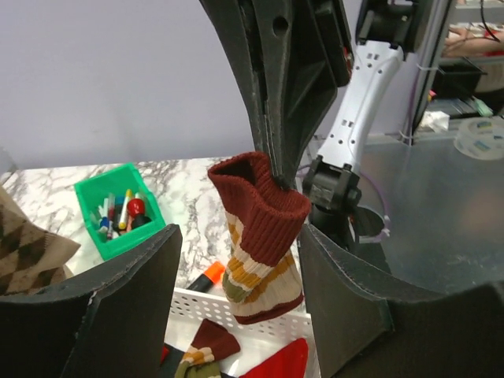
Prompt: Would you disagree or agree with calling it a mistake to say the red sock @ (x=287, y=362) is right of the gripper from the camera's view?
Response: disagree

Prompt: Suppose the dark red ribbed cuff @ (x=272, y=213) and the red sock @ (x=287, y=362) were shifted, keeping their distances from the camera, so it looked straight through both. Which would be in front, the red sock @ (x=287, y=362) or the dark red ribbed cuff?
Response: the dark red ribbed cuff

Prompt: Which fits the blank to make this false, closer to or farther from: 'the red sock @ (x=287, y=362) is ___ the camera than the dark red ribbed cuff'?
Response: closer to

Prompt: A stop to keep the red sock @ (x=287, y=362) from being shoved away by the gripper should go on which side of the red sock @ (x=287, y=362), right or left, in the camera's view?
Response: right

